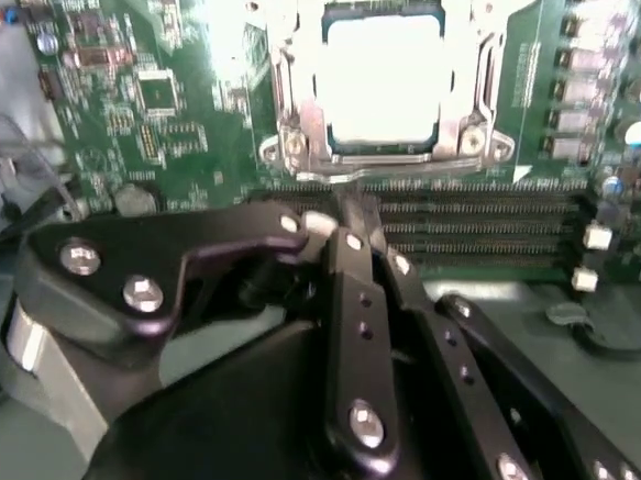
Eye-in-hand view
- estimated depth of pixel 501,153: 6.8 inches
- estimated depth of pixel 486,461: 2.6 inches
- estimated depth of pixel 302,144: 6.9 inches
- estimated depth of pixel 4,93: 8.0 inches
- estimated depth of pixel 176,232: 3.5 inches
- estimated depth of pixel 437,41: 5.9 inches
